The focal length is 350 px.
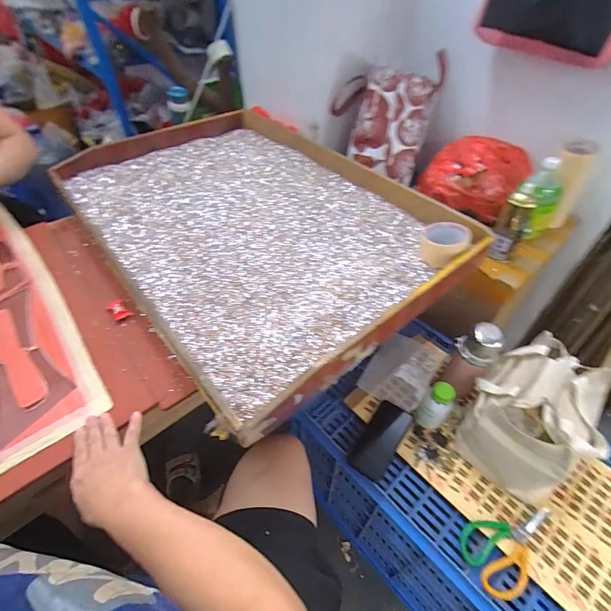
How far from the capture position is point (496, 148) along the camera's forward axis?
0.959m

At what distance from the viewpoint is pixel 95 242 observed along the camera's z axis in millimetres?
750

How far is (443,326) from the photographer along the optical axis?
0.952 m

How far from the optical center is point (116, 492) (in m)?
0.373

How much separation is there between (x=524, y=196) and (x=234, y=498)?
0.843 meters

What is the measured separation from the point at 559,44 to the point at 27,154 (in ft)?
4.300

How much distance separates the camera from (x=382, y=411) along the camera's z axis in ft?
2.615

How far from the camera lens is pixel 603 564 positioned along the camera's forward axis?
61.2cm

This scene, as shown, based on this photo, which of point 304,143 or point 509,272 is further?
point 304,143

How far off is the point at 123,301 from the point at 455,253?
623 millimetres

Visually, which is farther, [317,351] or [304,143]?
[304,143]

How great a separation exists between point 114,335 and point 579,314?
1.366 metres

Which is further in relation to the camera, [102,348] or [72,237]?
[72,237]

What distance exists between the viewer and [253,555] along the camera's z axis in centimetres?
30.5

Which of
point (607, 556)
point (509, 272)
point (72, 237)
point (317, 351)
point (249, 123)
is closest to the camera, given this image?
point (317, 351)

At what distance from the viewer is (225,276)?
688 mm

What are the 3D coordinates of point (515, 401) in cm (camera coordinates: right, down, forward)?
(38.0, 17.4, 62.9)

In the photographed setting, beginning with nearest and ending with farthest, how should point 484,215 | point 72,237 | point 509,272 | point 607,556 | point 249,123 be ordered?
1. point 607,556
2. point 72,237
3. point 509,272
4. point 484,215
5. point 249,123

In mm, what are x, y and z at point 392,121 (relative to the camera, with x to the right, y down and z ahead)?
(255, -539, 1019)

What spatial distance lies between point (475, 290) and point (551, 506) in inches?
18.26

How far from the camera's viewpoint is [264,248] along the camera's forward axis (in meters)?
0.749

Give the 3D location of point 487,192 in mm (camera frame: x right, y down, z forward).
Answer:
(499, -311, 954)

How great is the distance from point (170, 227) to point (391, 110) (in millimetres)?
703
